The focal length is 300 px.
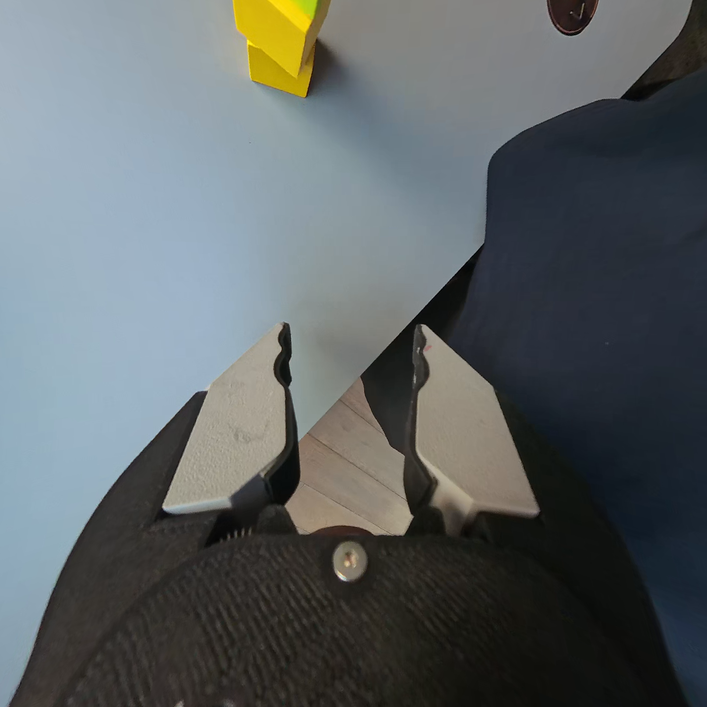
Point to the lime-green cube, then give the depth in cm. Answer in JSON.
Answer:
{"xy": [319, 6], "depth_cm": 9.4}

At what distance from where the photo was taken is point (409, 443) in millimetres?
75

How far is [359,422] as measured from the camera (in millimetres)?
1099

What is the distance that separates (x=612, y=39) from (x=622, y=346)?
189mm

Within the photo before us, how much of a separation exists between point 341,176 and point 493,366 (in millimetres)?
131

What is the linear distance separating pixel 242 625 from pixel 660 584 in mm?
130

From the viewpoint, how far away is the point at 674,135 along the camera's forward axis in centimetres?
13.1

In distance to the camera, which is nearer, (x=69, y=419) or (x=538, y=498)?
(x=538, y=498)

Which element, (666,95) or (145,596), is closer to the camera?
(145,596)

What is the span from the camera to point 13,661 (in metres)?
0.181

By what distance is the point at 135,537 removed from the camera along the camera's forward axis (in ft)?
0.185

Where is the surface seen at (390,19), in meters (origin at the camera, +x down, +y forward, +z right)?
(-0.158, 0.140, 0.018)

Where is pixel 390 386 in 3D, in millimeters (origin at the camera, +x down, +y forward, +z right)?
(23, 211, 26)

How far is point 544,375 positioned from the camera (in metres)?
0.145

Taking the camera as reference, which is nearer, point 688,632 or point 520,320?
point 688,632

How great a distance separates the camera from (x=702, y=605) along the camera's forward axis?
0.285 feet

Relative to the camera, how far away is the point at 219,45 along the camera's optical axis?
12.6cm

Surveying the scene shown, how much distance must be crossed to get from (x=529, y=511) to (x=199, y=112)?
0.615 ft
